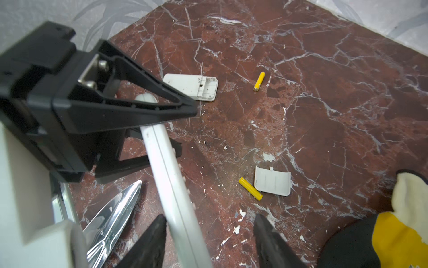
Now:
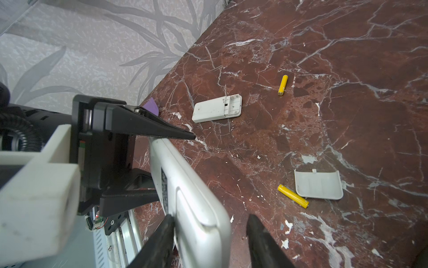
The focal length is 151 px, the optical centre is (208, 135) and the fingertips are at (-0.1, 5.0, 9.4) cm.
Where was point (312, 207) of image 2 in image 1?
[263, 200]
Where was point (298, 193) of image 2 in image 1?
[255, 186]
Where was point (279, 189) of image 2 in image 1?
[240, 181]
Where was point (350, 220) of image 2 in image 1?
[289, 212]
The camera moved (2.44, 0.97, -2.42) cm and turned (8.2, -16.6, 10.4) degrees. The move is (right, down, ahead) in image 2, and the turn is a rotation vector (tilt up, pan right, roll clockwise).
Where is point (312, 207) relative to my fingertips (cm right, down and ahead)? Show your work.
In image 1: (263, 200)
Lens distortion: small
With the camera's turn undone = (263, 200) rotated by (-8.2, 16.6, -10.4) degrees = (345, 224)
Shift in x = 345 - 312 = 33 px
Pixels from centre = 345 - 208 = 137 px
Depth = (focal length · move right - pixels from centre · move ahead) / shift = (151 · 2.44 - 137 · (-2.42)) / 33 = (368.44 - (-331.54)) / 33 = 699.98 / 33 = 21.2 cm
Right of the camera ≈ 14.6 cm
Down from the camera ≈ 9.6 cm
Offset = (right, down, depth) - fingertips = (14.6, 9.6, 21.2) - (-0.1, 5.0, 9.4) = (14.7, 4.6, 11.8) cm
Would closing now pinch that exact spot? no
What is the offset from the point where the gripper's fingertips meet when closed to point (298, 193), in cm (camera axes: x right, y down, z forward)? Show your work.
In image 1: (255, 186)
Lens distortion: small
With the camera's turn undone = (255, 186) rotated by (-8.2, 16.6, -10.4) degrees = (328, 206)
Shift in x = 328 - 298 = 30 px
Pixels from centre = 328 - 208 = 120 px
Depth = (focal length · move right - pixels from centre · move ahead) / shift = (151 · 2.44 - 120 · (-2.42)) / 30 = (368.44 - (-290.4)) / 30 = 658.84 / 30 = 22.0 cm
Right of the camera ≈ 13.2 cm
Down from the camera ≈ 7.9 cm
Offset = (right, down, depth) - fingertips = (13.2, 7.9, 22.0) - (-0.1, 5.0, 9.4) = (13.3, 2.9, 12.6) cm
Would closing now pinch that exact spot? no
